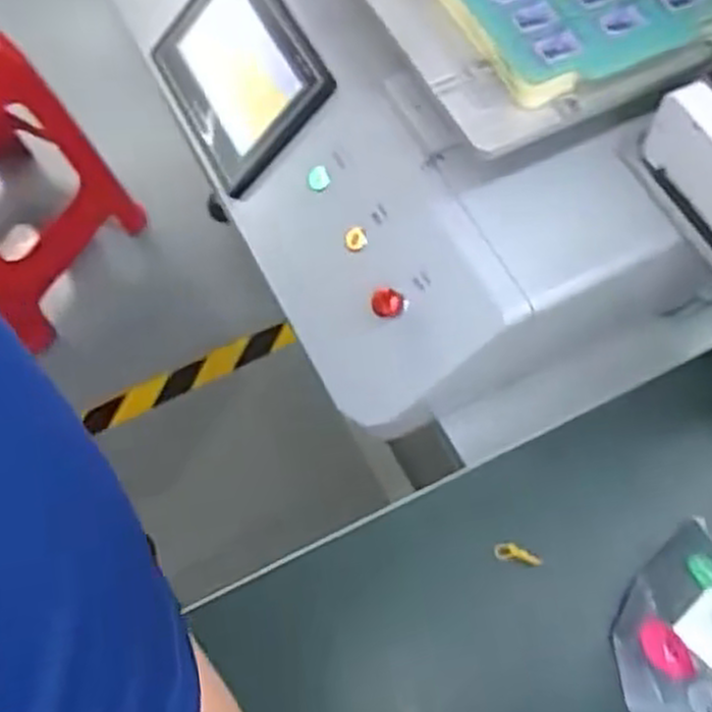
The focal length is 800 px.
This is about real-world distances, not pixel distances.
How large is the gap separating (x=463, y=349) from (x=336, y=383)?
113mm

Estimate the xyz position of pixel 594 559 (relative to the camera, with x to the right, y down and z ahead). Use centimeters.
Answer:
(20.0, 16.9, 64.5)

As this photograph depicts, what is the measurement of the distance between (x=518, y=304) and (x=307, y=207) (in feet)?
0.722

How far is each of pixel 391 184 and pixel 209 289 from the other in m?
0.965

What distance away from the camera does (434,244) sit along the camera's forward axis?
0.625m

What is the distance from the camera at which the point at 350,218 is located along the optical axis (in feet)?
2.224

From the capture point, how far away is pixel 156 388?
145.1cm

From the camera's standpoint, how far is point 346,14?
72.2 cm

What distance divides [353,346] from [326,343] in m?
0.028

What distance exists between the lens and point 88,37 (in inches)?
104.59

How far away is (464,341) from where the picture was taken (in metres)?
0.611

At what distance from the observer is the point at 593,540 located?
2.139 feet

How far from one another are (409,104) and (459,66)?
0.073m

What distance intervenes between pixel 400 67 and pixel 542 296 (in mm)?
236

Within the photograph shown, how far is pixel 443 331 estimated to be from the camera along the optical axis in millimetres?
620

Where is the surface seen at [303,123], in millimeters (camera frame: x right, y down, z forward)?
(-43, -202, 712)

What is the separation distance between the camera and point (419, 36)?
2.014ft

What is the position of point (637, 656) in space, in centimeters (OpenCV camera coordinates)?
(19.4, 20.6, 53.0)
